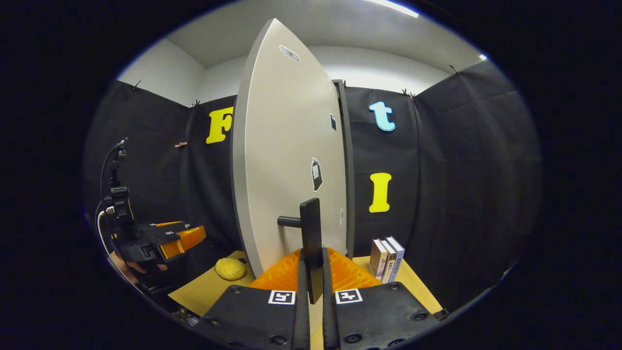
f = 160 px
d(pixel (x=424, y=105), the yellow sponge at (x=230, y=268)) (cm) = 181.9
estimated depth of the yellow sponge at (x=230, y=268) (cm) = 54.4
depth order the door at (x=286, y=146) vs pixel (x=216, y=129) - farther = pixel (x=216, y=129)
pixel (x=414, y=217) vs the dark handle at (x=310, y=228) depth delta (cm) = 91.5
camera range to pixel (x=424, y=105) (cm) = 92.2
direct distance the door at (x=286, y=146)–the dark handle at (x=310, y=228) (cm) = 10.3
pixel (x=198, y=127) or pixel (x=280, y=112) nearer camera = pixel (x=280, y=112)
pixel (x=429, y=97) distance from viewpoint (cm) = 81.6
